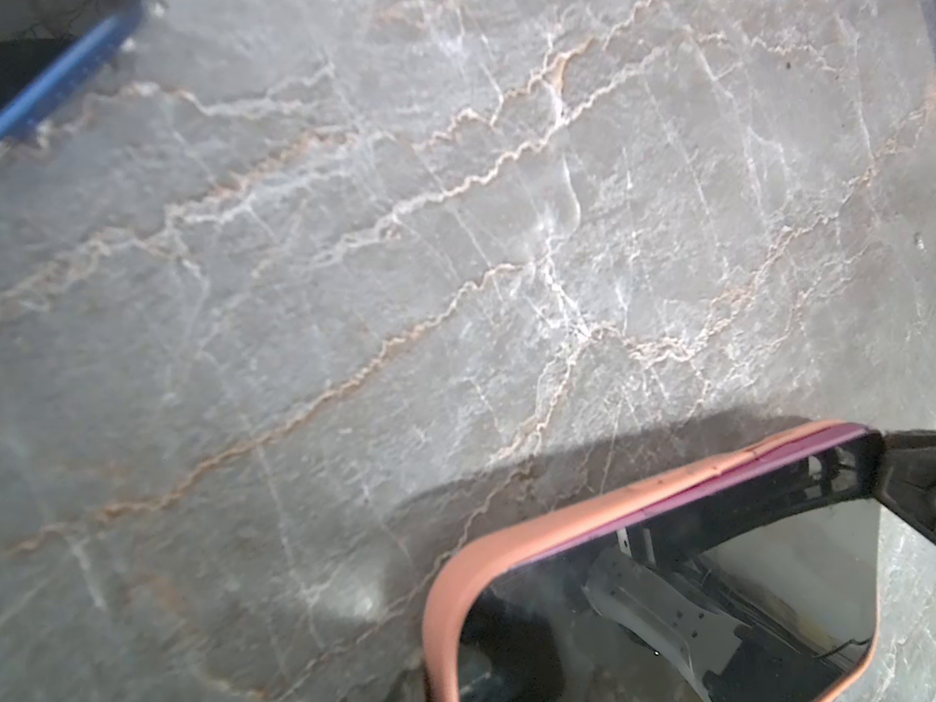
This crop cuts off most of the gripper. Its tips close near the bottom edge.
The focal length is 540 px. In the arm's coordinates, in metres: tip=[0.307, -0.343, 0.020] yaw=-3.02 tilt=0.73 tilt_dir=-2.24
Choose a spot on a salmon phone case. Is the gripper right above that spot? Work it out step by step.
Salmon phone case: pixel (443, 640)
Spot straight below the gripper: (491, 687)
Error right in the picture ≈ -0.010 m
Error up in the picture ≈ 0.010 m
Picture right, in the arm's axes = (cos(yaw), sin(yaw)) = (cos(-3.02), sin(-3.02)) = (-0.993, -0.121)
Picture up, in the arm's axes = (-sin(yaw), cos(yaw)) = (0.121, -0.993)
Move = error right × picture right + error up × picture up = -0.010 × (-0.993, -0.121) + 0.010 × (0.121, -0.993) = (0.011, -0.009) m
New position = tip + move = (0.307, -0.343) + (0.011, -0.009) = (0.318, -0.352) m
Length of the move = √(0.011² + (-0.009)²) = 0.014 m
Lined up (within 0.02 m)? 0.014 < 0.02, so yes
